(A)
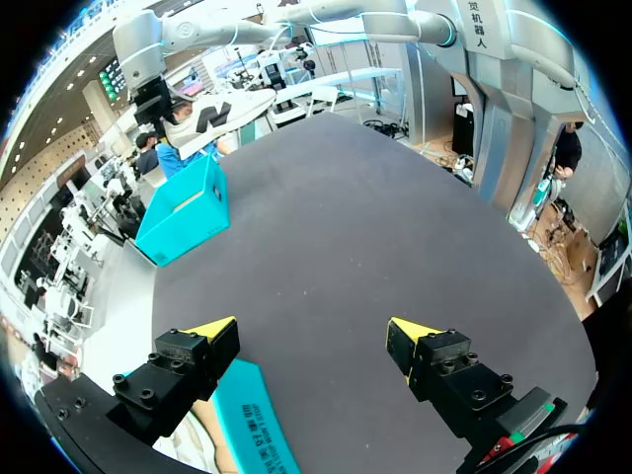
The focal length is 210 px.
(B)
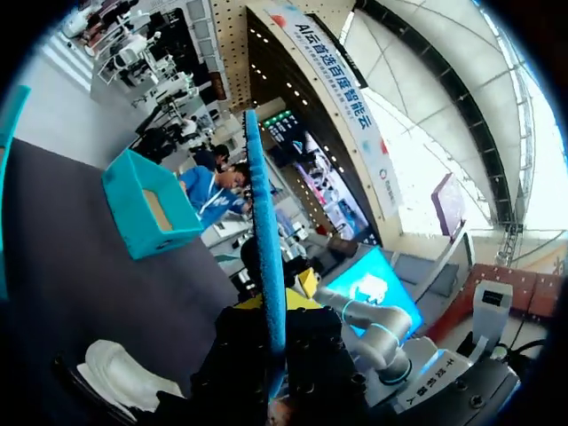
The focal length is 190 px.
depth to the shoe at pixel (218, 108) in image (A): 37 centimeters.
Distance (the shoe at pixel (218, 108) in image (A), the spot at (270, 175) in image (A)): 36 centimeters.
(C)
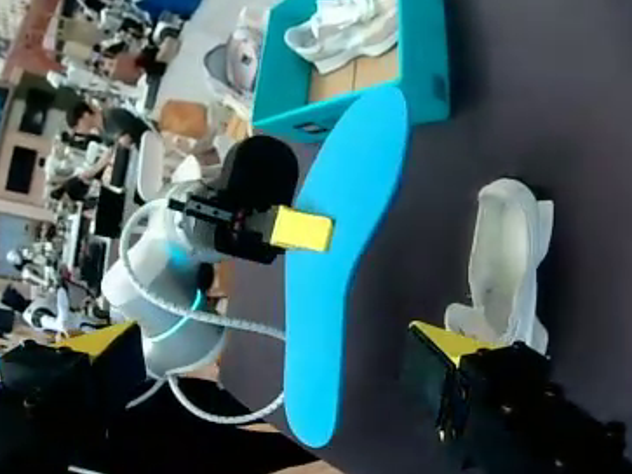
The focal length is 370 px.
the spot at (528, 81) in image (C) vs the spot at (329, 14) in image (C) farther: The spot at (329, 14) in image (C).
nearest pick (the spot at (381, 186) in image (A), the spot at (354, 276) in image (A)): The spot at (354, 276) in image (A).
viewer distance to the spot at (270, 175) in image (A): 72 centimeters.
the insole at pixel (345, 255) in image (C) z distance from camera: 22 centimeters.
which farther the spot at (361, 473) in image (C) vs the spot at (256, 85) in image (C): The spot at (256, 85) in image (C).
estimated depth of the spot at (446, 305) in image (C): 51 centimeters.
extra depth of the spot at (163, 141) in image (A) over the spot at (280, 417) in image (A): 12 centimeters.
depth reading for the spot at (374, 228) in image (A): 45 centimeters.
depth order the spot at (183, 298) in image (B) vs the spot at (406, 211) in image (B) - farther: The spot at (406, 211) in image (B).
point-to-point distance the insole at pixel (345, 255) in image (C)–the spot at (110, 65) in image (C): 555 centimeters.
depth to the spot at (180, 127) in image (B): 442 centimeters.
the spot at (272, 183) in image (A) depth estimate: 68 centimeters.
